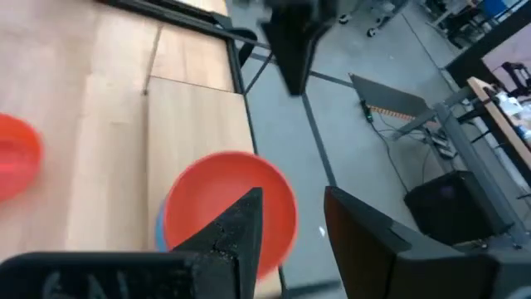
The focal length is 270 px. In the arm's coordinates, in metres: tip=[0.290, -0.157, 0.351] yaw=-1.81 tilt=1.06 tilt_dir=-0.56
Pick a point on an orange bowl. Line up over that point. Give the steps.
Orange bowl: pixel (21, 149)
Where the gripper would land: (147, 297)
Offset right in the image ≈ -0.216 m
Offset up in the image ≈ 0.173 m
Image right, in the arm's axes = (cos(yaw), sin(yaw)) = (cos(-1.81), sin(-1.81)) = (-0.237, -0.972)
Image up, in the arm's axes = (-sin(yaw), cos(yaw)) = (0.972, -0.237)
Move = offset right × image right + offset up × image up = -0.216 × (-0.237, -0.972) + 0.173 × (0.972, -0.237) = (0.219, 0.169) m
New position = tip + move = (0.290, -0.157) + (0.219, 0.169) = (0.509, 0.012) m
Length of the move = √(0.219² + 0.169²) = 0.277 m
Already lined up (within 0.02 m)? 0.277 ≥ 0.02, so no
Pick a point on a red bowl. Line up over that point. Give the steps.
Red bowl: pixel (220, 178)
Where the gripper would land: (147, 297)
Offset right in the image ≈ 0.035 m
Offset up in the image ≈ 0.122 m
Image right, in the arm's axes = (cos(yaw), sin(yaw)) = (cos(-1.81), sin(-1.81)) = (-0.237, -0.972)
Image up, in the arm's axes = (-sin(yaw), cos(yaw)) = (0.972, -0.237)
Move = offset right × image right + offset up × image up = 0.035 × (-0.237, -0.972) + 0.122 × (0.972, -0.237) = (0.110, -0.063) m
New position = tip + move = (0.290, -0.157) + (0.110, -0.063) = (0.400, -0.220) m
Length of the move = √(0.110² + (-0.063)²) = 0.127 m
Already lined up (within 0.02 m)? 0.127 ≥ 0.02, so no
